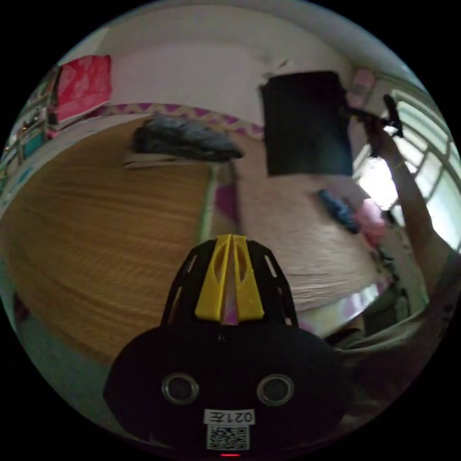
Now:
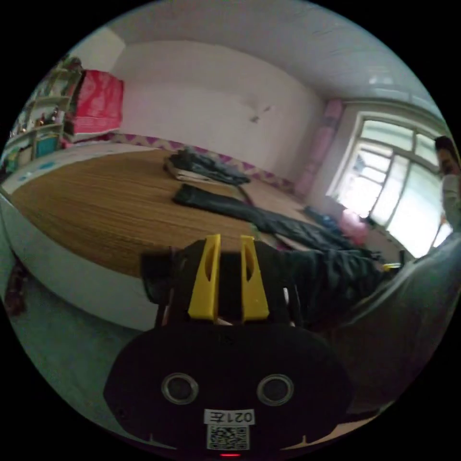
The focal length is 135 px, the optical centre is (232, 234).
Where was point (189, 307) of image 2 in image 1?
on the gripper
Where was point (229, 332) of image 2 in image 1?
on the gripper
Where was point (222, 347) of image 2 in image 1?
on the gripper
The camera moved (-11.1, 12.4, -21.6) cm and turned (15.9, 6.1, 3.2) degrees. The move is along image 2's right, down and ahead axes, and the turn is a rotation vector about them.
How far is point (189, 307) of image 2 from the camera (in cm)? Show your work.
Match in image 1: it moves with the camera, so can't triangulate
Depth by eye ≈ 6.3 cm
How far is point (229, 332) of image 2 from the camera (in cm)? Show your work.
Match in image 1: it moves with the camera, so can't triangulate
Depth by eye ≈ 4.8 cm
